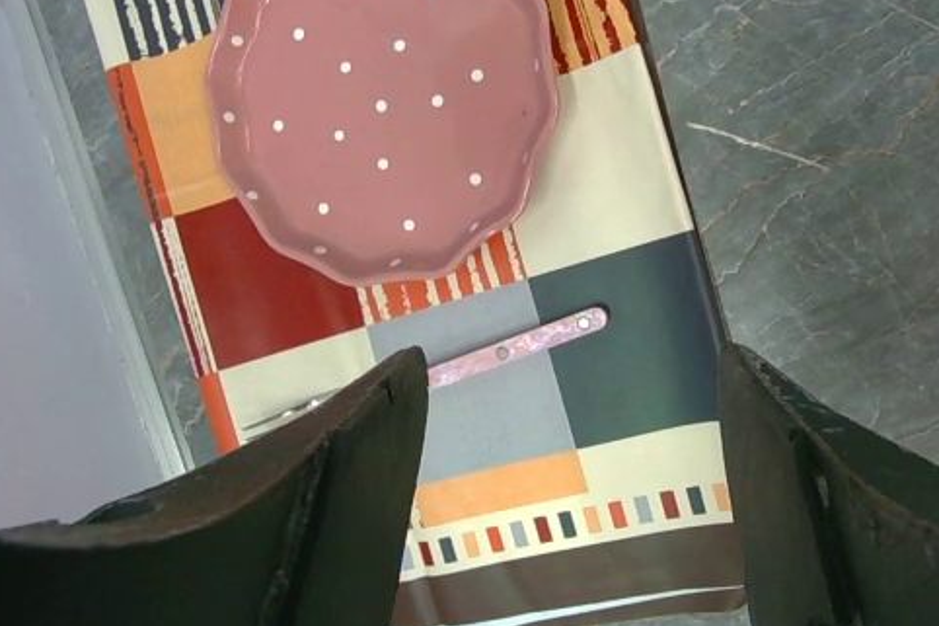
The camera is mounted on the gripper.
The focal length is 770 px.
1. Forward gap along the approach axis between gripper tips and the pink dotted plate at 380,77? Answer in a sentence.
The fingertips would draw even with the pink dotted plate at 380,77 after a forward move of 9.7 inches.
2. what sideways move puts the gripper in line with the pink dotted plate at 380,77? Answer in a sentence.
In the left-right direction, the pink dotted plate at 380,77 is displaced from the claw by 4.0 inches to the left.
